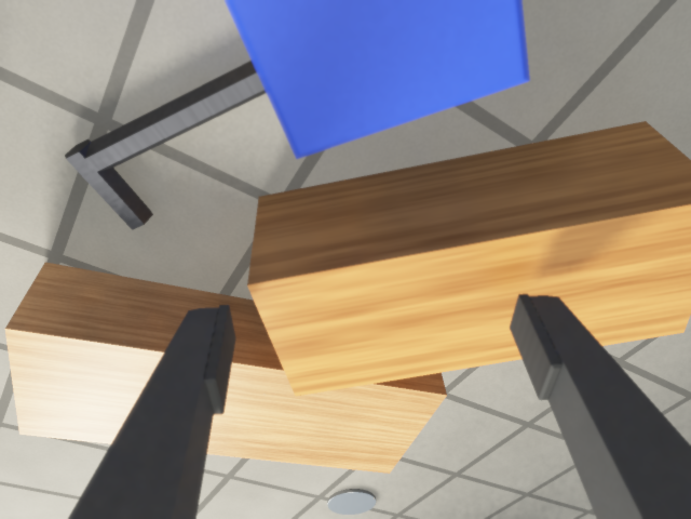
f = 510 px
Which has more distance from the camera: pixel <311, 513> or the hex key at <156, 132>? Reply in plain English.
pixel <311, 513>
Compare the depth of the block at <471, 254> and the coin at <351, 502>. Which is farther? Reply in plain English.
It's the coin.
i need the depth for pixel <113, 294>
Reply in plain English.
It's roughly 0.149 m from the lens.
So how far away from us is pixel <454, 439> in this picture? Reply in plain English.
Approximately 0.228 m.
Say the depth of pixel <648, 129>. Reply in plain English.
Depth: 0.129 m.
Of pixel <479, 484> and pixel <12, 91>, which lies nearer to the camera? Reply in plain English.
Going with pixel <12, 91>.
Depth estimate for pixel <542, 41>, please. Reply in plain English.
Maybe 0.118 m.
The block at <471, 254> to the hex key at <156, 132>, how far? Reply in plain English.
Looks like 0.078 m.
